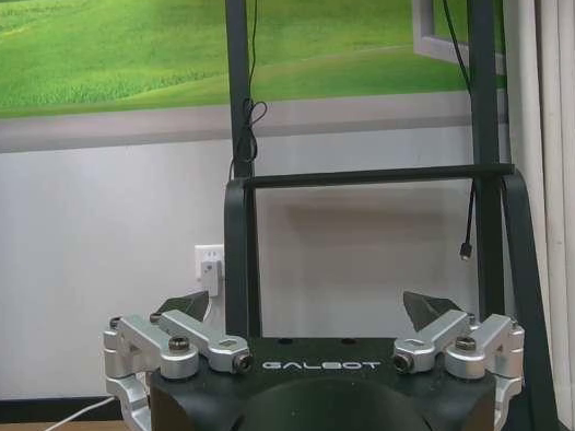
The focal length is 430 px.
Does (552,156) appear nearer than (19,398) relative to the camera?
Yes

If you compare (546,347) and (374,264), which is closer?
(546,347)

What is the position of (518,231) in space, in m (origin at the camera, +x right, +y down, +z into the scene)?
(0.408, 0.028, 0.754)

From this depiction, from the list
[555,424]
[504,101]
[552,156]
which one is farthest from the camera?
[504,101]

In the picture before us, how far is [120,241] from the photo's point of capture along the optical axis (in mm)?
1046

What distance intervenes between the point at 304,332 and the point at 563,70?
80.3cm

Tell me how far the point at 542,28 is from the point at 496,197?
14.05 inches

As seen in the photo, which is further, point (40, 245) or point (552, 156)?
point (40, 245)

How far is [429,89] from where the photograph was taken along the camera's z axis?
1009 millimetres

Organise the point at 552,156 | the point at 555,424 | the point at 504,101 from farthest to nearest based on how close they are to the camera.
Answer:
the point at 504,101 → the point at 552,156 → the point at 555,424

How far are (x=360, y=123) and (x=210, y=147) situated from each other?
0.363 metres

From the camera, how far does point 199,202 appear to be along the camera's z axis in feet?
3.400

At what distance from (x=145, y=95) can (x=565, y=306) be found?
104.1cm

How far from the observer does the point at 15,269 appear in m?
1.055

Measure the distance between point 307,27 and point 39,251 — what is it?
850mm

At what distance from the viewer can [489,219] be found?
2.908ft

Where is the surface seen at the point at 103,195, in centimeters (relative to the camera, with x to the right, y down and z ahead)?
(-44.9, -5.0, 103.9)

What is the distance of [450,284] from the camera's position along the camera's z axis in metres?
1.040

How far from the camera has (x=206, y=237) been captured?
3.418ft

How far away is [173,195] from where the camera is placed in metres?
1.036

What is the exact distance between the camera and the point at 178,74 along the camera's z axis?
101.6cm

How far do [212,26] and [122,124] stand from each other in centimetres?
31.8

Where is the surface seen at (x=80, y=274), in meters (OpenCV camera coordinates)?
(-0.510, 0.144, 1.053)
